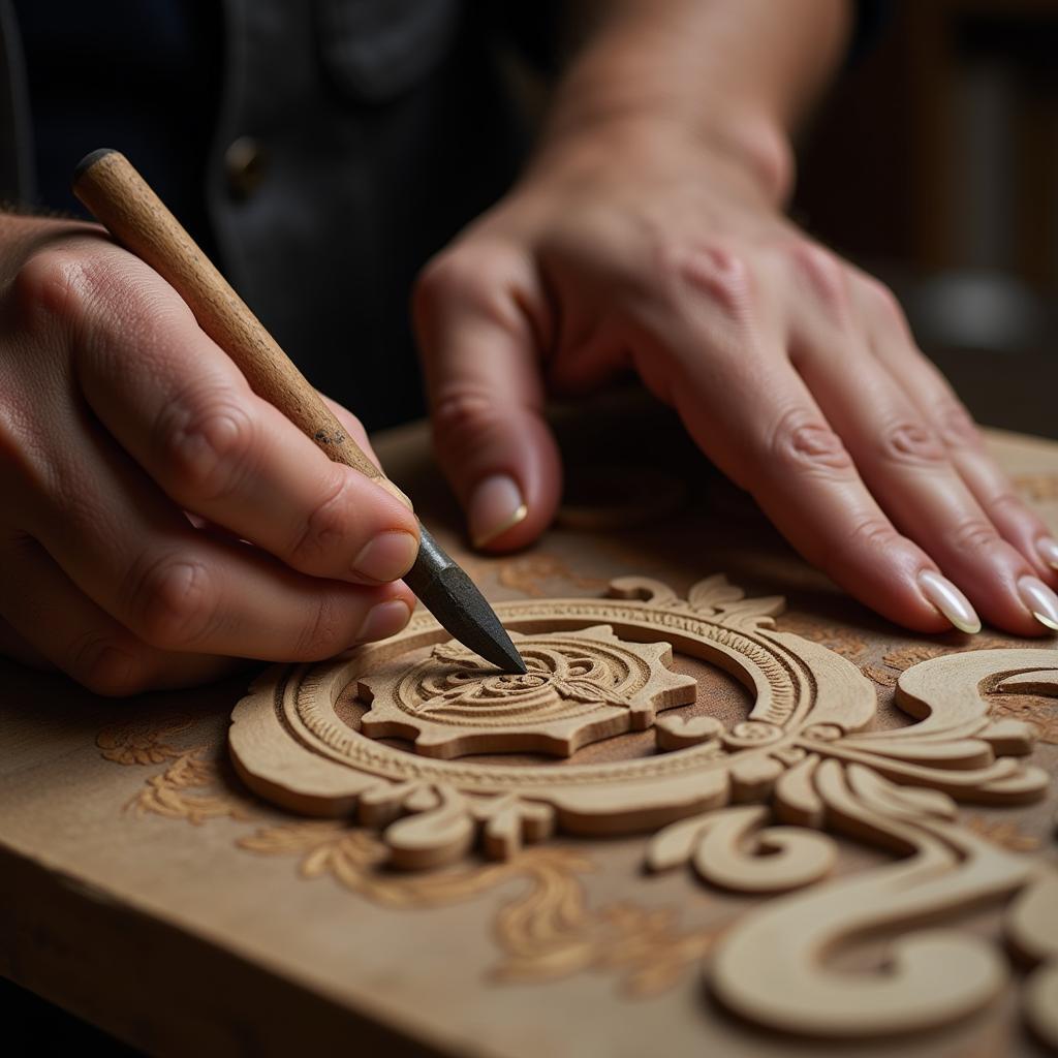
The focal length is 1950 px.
between the surface at (809, 395) and the carving chisel which is further from camera Answer: the surface at (809, 395)
How far apart are the surface at (695, 397) and the carving chisel at (272, 377) in real space, point to point? A rough figure will do. Answer: ~0.13 m
From where the camera sits, does the surface at (703, 887) lie nearer than the carved rosette at (528, 702)? Yes or no? Answer: yes
Depth to the surface at (572, 331), please. A rough figure will do. Answer: ~0.57 m
I want to know how far the surface at (695, 397) is from the camera. A rough figure will do. Answer: ~0.52 m
